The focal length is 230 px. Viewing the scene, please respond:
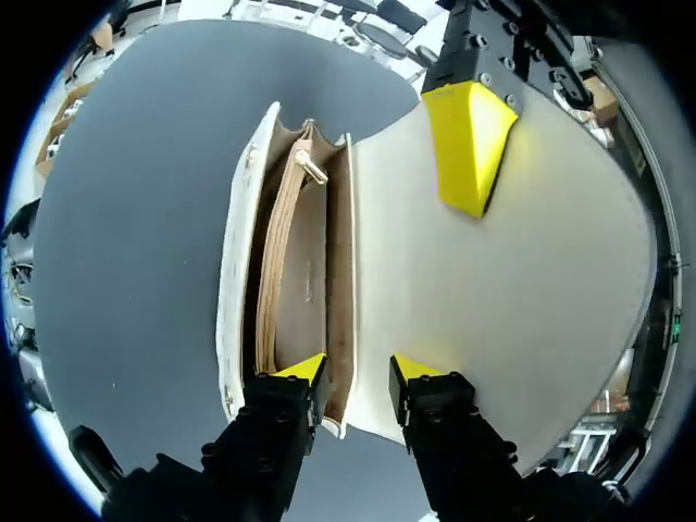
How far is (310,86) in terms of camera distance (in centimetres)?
27.8

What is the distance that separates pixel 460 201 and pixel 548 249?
3.4 cm

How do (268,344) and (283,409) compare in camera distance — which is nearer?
(283,409)

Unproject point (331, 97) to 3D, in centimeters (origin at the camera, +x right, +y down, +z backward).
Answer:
(-4.9, -28.6, -30.0)

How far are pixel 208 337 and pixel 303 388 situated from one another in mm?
167

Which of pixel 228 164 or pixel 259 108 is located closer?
pixel 228 164

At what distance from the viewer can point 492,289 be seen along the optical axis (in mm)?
65

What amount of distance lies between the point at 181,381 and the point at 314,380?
0.183m

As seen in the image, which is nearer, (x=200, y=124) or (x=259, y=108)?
(x=200, y=124)

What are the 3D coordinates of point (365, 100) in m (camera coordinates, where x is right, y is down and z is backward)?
(0.009, -0.317, -0.345)

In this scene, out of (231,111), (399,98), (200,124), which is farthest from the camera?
(399,98)

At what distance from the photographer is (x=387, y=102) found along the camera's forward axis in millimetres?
380

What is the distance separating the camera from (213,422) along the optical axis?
16.5cm

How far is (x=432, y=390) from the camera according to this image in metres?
0.072

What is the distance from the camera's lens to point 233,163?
21.1cm

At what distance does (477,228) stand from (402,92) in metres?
0.543

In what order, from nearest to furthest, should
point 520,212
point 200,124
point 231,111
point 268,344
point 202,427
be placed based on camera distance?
point 520,212 → point 268,344 → point 202,427 → point 200,124 → point 231,111

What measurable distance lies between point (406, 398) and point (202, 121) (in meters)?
0.330

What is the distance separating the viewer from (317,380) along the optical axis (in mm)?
89

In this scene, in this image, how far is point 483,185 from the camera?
0.199ft

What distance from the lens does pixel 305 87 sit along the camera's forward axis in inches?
10.75

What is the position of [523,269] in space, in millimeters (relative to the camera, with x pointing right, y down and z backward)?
(46, 0, -54)

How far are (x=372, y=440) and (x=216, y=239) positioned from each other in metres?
0.336
